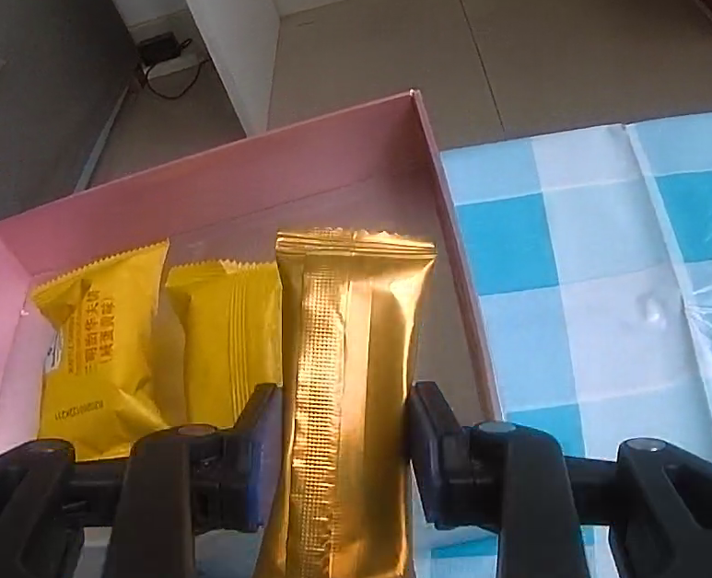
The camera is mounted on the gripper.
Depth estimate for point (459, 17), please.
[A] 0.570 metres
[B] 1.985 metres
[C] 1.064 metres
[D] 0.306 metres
[C]
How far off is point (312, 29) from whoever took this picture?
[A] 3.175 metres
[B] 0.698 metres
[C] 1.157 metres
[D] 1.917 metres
[C]
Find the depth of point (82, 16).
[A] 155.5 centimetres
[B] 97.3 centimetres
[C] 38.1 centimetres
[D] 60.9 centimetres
[B]
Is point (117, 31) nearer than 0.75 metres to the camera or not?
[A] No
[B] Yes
[A]
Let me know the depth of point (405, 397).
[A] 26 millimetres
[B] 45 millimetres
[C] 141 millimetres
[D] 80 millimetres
[C]
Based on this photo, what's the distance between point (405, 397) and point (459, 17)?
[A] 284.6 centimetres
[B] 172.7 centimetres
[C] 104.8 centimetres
[C]
